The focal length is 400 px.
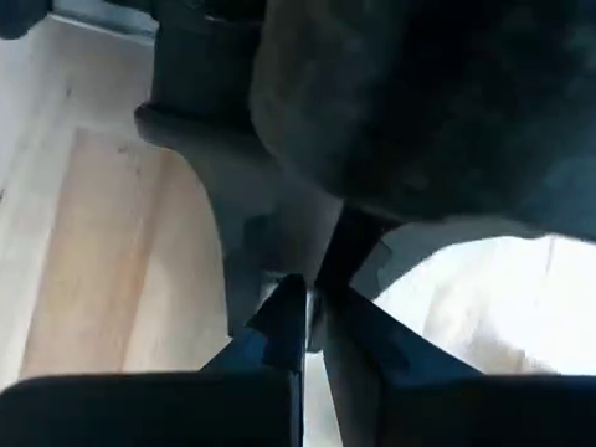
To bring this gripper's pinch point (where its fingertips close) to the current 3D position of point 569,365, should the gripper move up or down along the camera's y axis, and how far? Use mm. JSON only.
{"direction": "down", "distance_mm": 37}

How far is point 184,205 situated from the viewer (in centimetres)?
11.9

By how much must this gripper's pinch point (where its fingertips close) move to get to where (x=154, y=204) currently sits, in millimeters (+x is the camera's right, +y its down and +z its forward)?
(-48, -24, 7)

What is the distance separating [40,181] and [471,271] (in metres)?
0.140

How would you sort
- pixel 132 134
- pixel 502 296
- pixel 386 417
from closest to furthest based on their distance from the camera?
pixel 386 417 → pixel 132 134 → pixel 502 296

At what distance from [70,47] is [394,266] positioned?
0.338 ft

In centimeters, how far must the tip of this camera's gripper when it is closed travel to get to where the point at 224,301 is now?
3.4

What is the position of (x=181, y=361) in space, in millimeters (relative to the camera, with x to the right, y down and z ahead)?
(-36, 43, 125)

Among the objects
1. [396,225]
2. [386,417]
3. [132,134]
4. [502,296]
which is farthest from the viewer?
[502,296]

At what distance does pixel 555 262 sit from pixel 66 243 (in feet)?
0.545

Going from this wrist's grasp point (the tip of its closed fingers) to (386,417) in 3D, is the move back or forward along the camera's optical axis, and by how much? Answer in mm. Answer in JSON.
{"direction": "back", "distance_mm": 53}

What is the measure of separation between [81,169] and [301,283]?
0.069 meters

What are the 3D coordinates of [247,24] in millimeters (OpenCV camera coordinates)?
(-8, -32, 64)

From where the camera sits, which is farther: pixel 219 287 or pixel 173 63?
pixel 219 287

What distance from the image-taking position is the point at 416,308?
0.142 m

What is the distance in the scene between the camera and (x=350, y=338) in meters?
0.072

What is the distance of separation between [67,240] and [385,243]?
8.8 cm

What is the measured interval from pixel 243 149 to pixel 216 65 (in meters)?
0.015

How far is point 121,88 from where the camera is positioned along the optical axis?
0.364 feet

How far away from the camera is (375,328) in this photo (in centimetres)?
7.4

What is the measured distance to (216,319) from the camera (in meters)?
0.126

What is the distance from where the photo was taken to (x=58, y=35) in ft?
0.345

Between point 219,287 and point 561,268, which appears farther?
point 561,268

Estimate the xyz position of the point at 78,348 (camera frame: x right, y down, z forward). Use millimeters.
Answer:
(-65, 37, 117)

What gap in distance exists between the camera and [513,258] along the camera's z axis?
14.8cm

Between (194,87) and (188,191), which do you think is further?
(188,191)

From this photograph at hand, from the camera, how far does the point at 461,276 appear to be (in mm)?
144
